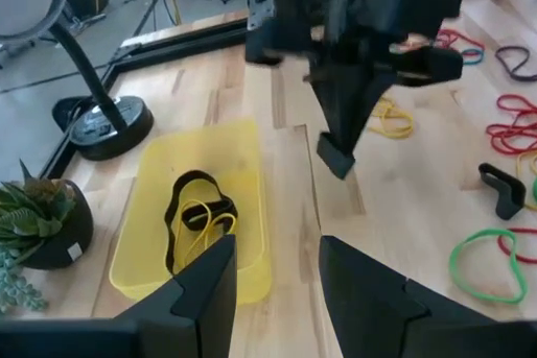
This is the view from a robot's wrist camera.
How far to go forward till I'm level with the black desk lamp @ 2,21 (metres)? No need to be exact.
Approximately 0.28 m.
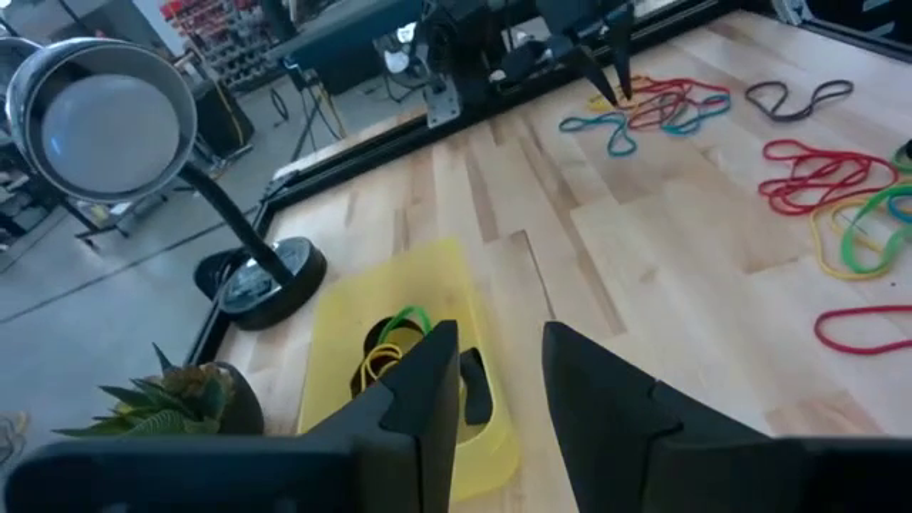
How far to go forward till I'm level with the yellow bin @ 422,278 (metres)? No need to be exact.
Approximately 0.27 m.
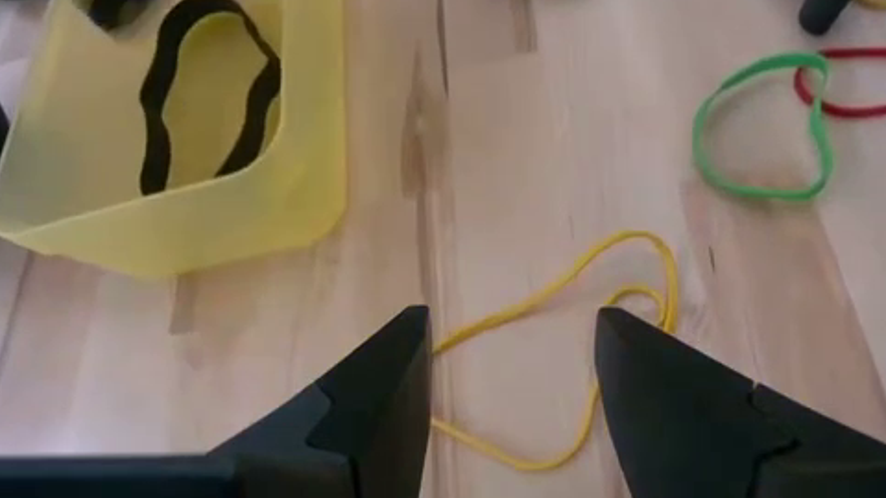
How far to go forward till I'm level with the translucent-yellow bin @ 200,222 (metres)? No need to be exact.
Approximately 0.11 m.
